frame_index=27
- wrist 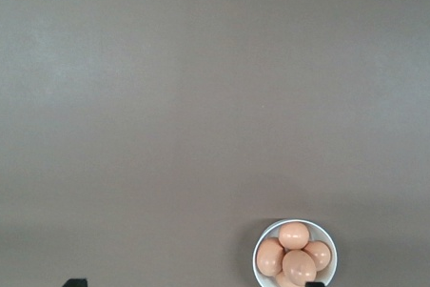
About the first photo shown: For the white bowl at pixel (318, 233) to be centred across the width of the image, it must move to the left.
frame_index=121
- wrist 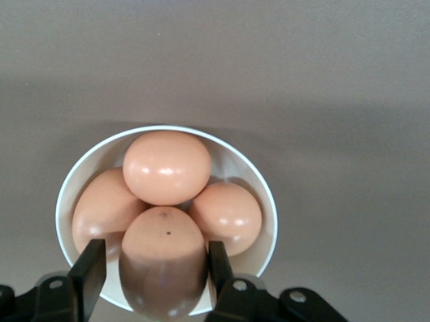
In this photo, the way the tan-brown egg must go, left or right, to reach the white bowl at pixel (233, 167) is right.
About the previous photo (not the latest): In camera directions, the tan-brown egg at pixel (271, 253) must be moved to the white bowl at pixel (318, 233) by 70 mm right, 23 mm up and 18 mm forward.
